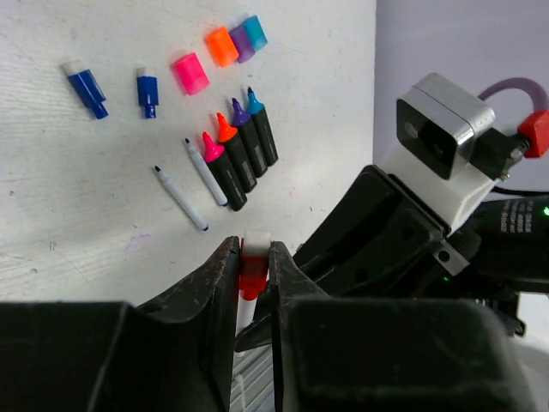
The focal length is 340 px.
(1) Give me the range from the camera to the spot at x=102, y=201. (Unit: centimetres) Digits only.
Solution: 26.6
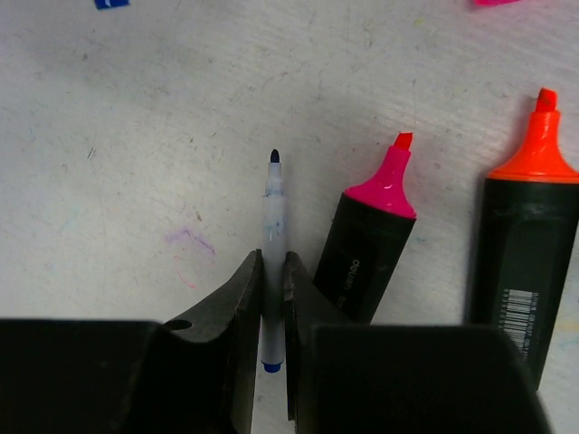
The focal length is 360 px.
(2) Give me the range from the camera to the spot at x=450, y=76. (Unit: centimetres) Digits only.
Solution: 12.2
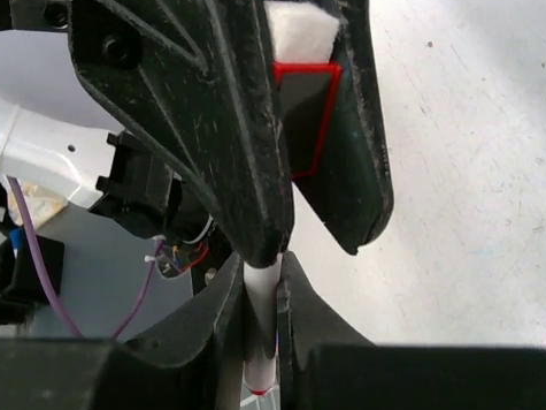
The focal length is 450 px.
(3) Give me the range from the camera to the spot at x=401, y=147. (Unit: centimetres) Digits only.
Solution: 38.8
